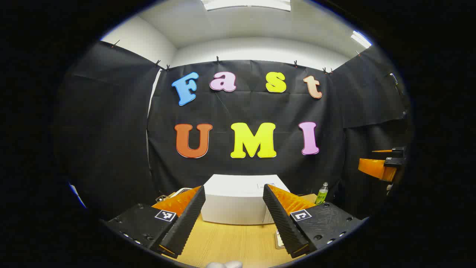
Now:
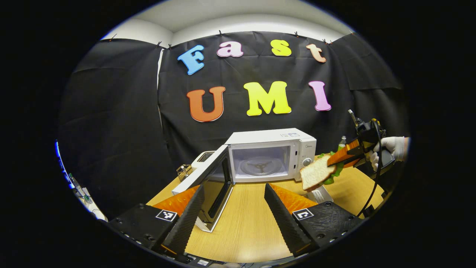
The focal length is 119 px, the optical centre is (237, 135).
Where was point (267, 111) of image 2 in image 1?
[251, 155]
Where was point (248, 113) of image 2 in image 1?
[232, 155]
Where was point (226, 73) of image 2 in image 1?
[216, 109]
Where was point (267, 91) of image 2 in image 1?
[253, 134]
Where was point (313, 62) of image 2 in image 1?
[307, 99]
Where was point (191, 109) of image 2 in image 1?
[177, 143]
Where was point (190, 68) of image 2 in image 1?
[182, 98]
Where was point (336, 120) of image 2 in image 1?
[323, 163]
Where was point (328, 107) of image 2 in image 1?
[316, 150]
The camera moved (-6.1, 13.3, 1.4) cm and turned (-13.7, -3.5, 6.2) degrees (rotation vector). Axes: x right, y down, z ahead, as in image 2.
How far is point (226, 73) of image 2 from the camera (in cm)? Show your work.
In image 1: (216, 109)
Lens distortion: too large to triangulate
Estimated depth ≈ 78.8 cm
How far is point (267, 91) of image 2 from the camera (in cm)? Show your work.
In image 1: (253, 134)
Lens distortion: too large to triangulate
Estimated depth ≈ 80.7 cm
